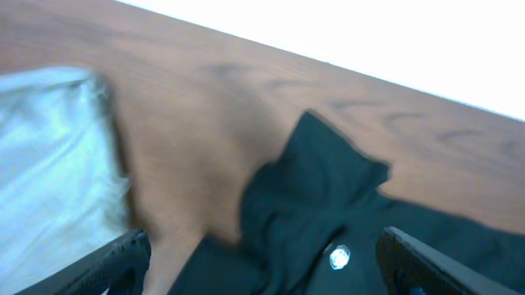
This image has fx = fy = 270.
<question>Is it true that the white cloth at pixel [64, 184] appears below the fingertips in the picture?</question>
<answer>No.</answer>
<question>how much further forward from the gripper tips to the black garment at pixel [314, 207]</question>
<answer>Approx. 201 mm.</answer>
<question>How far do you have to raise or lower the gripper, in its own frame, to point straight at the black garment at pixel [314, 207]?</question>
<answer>146 mm down.</answer>
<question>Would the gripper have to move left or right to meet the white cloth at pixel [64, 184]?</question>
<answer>Left.</answer>
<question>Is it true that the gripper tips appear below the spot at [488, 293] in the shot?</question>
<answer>No.</answer>
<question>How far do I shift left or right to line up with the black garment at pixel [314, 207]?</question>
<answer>64 mm right.</answer>
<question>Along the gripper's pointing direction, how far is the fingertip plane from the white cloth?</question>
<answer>Approx. 132 mm.</answer>
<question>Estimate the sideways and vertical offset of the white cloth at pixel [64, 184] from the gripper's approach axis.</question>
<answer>184 mm left / 65 mm down.</answer>
